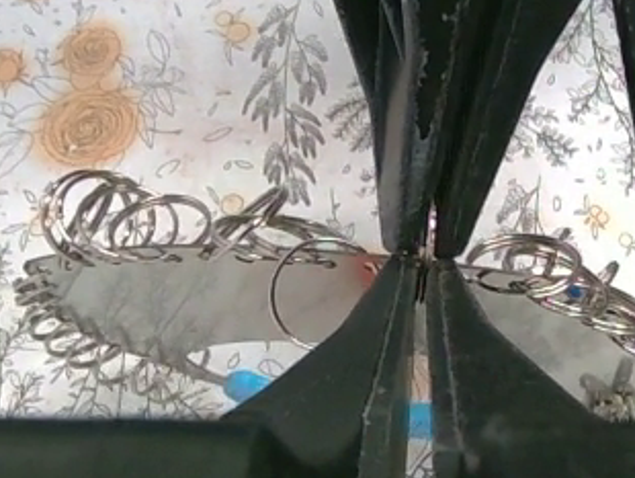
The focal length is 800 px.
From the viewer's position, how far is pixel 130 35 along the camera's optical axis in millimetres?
376

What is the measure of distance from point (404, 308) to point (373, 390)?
31mm

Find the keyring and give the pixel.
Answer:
(156, 228)

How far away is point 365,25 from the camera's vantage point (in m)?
0.154

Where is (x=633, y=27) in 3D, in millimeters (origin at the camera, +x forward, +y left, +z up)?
(339, -143, 95)

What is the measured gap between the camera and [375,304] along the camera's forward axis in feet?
0.387

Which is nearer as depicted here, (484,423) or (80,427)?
(80,427)

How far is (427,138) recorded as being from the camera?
0.129m

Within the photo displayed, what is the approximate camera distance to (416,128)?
12.8 cm

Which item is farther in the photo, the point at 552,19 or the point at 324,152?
the point at 324,152

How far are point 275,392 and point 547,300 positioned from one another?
2.95 inches

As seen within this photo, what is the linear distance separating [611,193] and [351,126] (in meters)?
0.112

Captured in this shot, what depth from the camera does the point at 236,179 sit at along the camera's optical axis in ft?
1.101

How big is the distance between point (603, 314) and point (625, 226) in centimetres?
17.0

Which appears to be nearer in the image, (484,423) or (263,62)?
(484,423)

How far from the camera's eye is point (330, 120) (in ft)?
1.120

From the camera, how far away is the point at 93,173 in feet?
1.116

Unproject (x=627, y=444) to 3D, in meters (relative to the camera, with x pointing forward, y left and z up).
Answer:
(0.033, -0.013, -0.009)
